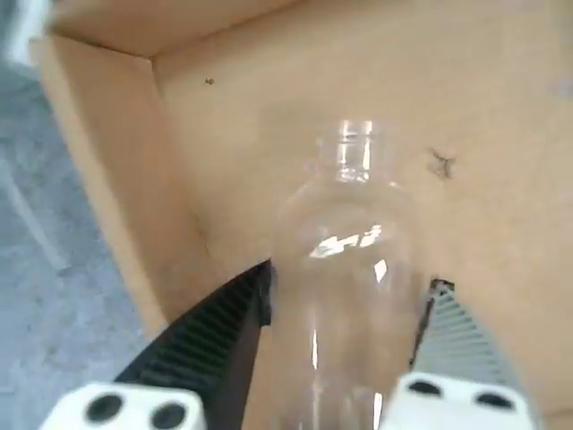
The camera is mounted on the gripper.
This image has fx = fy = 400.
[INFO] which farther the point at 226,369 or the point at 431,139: point at 431,139
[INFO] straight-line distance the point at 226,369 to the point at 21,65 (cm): 10.9
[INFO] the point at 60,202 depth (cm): 13.2
